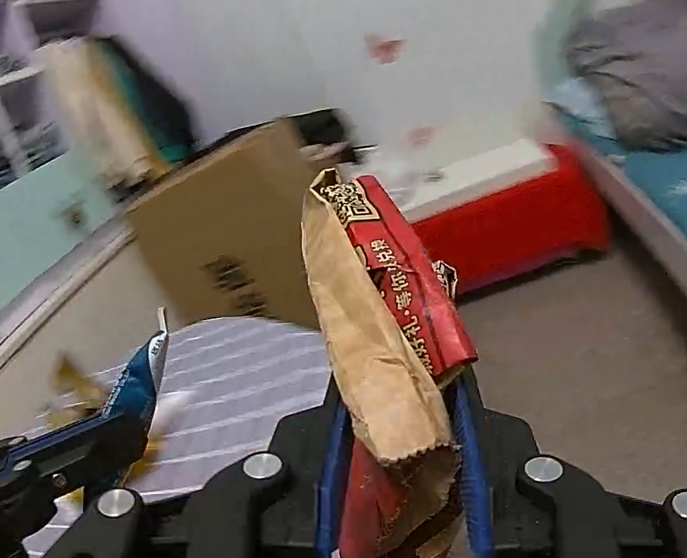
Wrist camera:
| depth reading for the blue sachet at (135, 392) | 16 centimetres |
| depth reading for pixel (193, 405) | 43 centimetres |
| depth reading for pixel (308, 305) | 128 centimetres |
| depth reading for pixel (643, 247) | 139 centimetres |
